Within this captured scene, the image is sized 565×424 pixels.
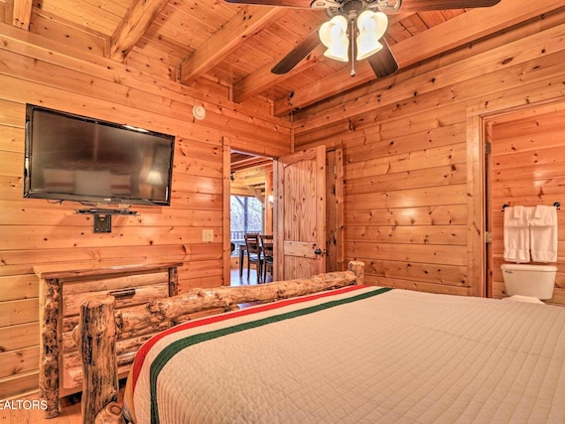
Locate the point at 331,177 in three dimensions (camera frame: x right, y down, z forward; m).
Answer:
(0.59, -0.42, 3.56)

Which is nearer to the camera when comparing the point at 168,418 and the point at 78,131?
the point at 168,418

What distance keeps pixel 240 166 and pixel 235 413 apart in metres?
6.93

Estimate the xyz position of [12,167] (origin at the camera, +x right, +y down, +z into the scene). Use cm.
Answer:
(-190, -31, 202)

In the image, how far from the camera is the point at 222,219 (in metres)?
3.18

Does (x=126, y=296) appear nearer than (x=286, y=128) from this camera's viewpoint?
Yes

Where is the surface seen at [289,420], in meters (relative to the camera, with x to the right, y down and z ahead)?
(0.01, 0.44, 0.62)

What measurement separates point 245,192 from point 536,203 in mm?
6819

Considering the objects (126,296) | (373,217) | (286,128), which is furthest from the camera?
(286,128)

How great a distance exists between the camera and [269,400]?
2.22 ft

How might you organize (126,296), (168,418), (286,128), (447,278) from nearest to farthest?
(168,418)
(126,296)
(447,278)
(286,128)

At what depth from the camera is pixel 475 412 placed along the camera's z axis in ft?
2.14

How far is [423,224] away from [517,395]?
2.20m

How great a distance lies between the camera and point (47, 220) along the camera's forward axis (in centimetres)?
215

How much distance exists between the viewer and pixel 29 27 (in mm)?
2128

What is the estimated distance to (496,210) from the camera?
12.6 ft

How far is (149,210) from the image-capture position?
2.65 meters

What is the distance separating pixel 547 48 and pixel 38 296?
4.13 metres

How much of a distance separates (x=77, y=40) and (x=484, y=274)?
3.83 metres

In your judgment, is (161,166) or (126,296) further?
(161,166)

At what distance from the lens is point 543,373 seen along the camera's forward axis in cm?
83

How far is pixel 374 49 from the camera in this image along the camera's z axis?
5.37 ft

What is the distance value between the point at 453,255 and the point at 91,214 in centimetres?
305
